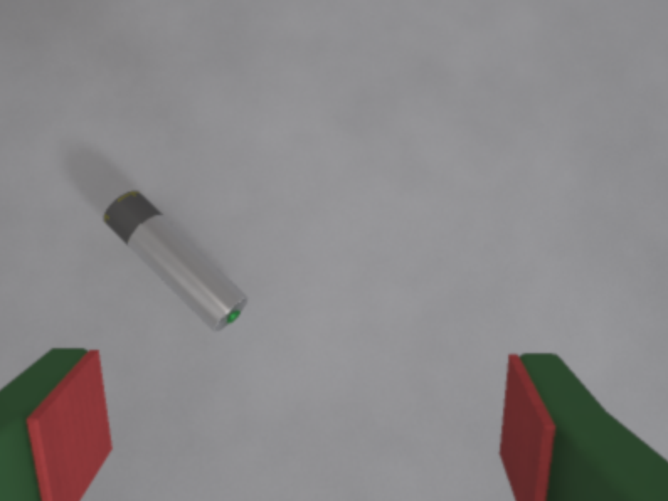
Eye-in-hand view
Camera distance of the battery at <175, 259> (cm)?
About 16.8 centimetres from the camera.
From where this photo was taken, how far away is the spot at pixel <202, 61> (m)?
Estimated at 0.200 metres.
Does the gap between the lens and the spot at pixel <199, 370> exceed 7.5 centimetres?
Yes.
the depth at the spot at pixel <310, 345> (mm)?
It's roughly 177 millimetres from the lens.
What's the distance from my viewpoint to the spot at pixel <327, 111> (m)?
Somewhere near 0.196 metres.
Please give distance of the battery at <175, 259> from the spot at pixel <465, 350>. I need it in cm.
About 9.3 centimetres, straight-line.
